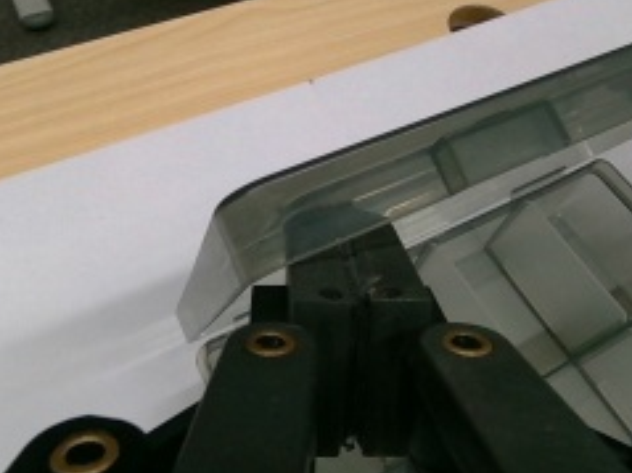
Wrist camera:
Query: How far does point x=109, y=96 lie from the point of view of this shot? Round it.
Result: 33 cm
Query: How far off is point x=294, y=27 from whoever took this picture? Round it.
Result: 38 cm
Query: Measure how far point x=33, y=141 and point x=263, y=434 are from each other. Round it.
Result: 29 cm
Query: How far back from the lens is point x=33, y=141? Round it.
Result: 30 cm
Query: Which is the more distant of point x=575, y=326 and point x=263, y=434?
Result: Point x=575, y=326
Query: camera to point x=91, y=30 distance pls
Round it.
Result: 124 cm
